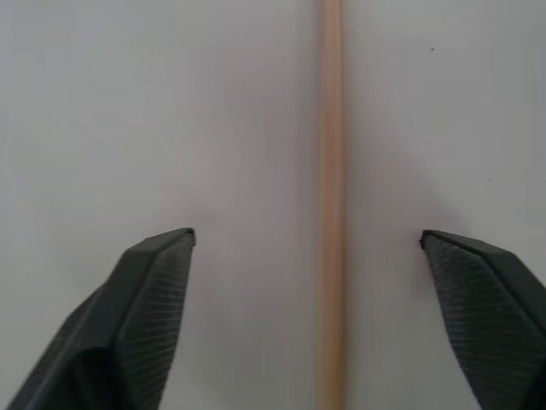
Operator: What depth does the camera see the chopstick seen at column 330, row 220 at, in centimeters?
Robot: 11.2cm.
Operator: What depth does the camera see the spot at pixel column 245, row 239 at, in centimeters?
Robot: 11.6cm.
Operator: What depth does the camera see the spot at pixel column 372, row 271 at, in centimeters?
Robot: 10.9cm.
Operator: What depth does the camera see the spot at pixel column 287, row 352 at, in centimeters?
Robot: 10.8cm.
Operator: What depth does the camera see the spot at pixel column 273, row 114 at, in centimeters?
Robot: 12.1cm.
